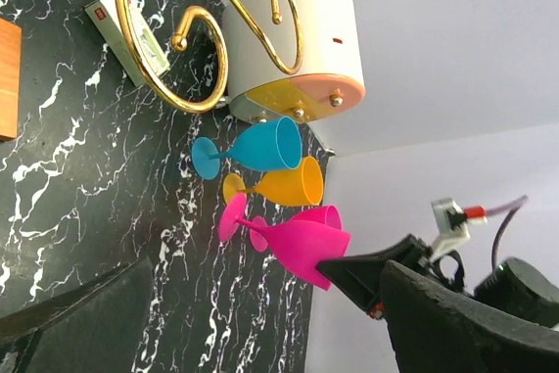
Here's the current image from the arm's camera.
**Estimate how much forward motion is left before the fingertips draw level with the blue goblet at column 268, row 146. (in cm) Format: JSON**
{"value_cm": 36.3}

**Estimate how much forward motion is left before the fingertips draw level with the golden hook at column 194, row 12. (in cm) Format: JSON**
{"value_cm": 7.4}

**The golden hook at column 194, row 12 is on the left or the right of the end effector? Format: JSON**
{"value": "left"}

